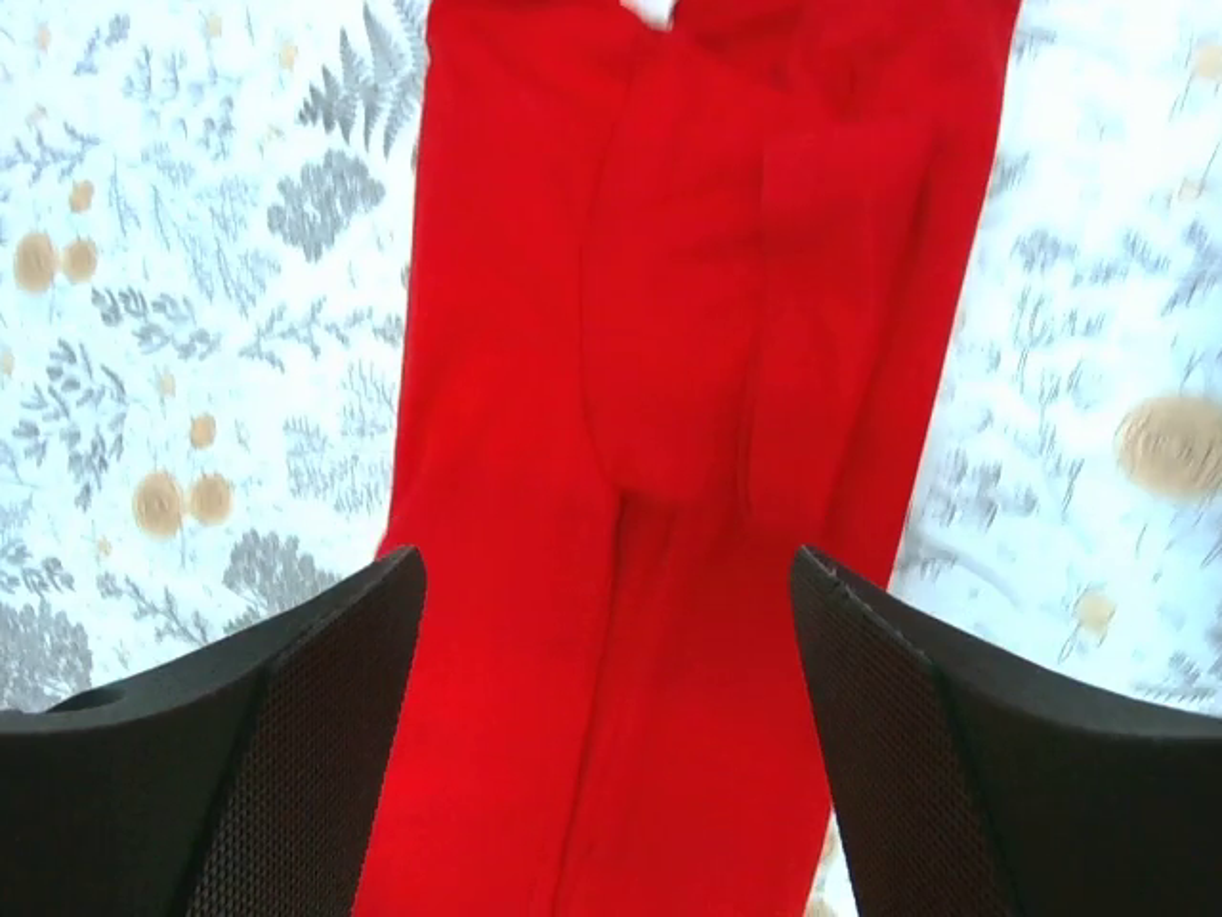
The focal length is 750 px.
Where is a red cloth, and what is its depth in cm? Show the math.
Pixel: (694, 234)
Edges: (400, 433), (911, 477)
Apparent size = sqrt((911 - 400)^2 + (477 - 433)^2) = 513 px
Real size ≈ 23.4 cm
Depth = focal length * real size / apparent size = 750 * 23.4 / 513 = 34.2 cm
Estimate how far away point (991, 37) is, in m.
0.282
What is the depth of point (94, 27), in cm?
44.5
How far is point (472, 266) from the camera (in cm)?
35.2
